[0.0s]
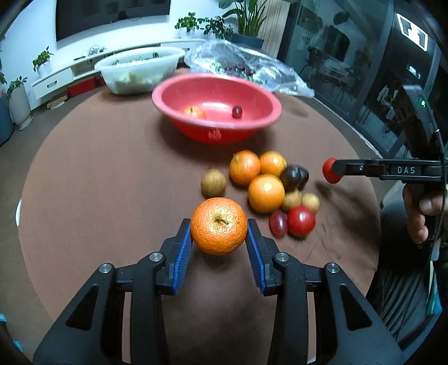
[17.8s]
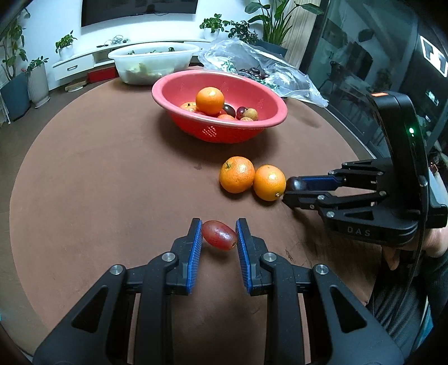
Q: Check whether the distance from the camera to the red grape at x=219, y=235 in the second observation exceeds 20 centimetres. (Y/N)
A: N
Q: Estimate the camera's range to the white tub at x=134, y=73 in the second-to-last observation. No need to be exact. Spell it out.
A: twenty-eight centimetres
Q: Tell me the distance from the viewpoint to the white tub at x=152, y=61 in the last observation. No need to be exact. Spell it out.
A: twenty-seven centimetres
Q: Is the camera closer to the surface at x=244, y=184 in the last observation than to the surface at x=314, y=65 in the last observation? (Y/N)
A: Y
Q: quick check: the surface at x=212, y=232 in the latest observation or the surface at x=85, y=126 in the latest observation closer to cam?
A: the surface at x=212, y=232 in the latest observation
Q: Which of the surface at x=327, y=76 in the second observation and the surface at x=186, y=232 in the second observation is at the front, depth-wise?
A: the surface at x=186, y=232 in the second observation
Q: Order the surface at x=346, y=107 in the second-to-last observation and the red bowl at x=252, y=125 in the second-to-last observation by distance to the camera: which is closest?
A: the red bowl at x=252, y=125 in the second-to-last observation
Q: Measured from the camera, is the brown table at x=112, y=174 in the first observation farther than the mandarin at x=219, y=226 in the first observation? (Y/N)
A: Y
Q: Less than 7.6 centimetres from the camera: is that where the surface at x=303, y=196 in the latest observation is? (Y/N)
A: N
